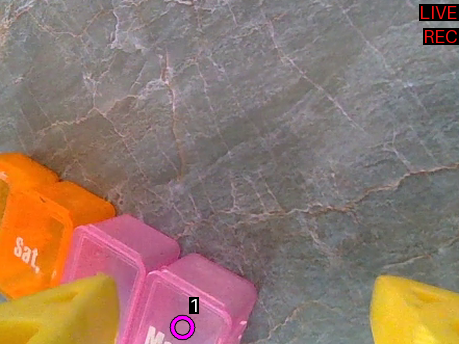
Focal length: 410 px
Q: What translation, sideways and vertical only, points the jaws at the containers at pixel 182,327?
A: 1.7 centimetres left / 2.2 centimetres down.
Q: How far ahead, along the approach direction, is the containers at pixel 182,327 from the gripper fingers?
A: 0.9 centimetres.
